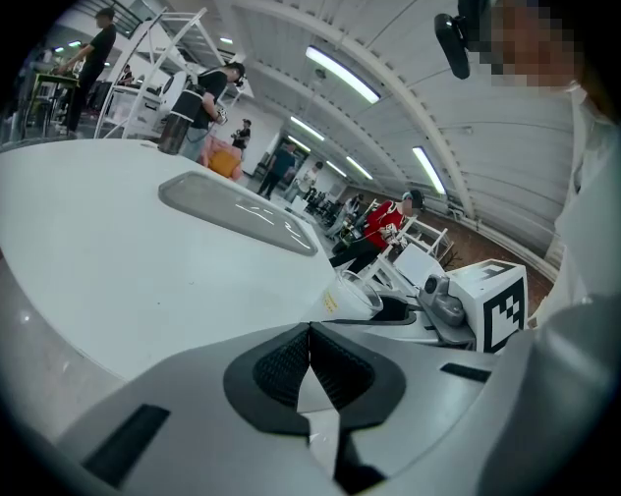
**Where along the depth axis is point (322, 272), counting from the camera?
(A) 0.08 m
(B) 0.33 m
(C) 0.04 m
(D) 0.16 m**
(B) 0.33 m

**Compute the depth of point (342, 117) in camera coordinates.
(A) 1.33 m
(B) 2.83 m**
(B) 2.83 m

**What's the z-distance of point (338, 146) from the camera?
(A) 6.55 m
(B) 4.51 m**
(B) 4.51 m

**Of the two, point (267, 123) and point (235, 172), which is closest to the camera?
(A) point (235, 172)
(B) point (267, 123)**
(A) point (235, 172)

